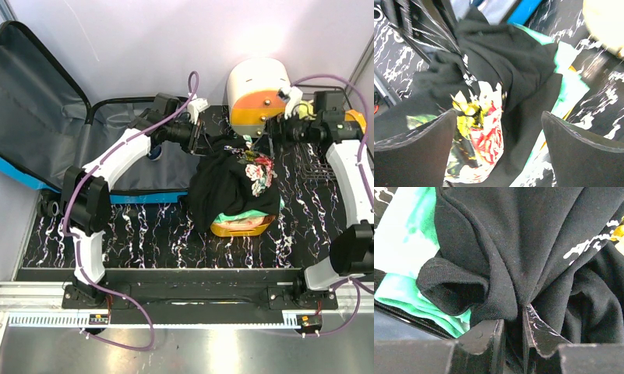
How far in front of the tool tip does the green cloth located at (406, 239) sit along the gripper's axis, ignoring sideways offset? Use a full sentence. Looking down the gripper's axis, the fingertips are behind the green cloth located at (406, 239) by 3.8 centimeters.
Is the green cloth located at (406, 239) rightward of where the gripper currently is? No
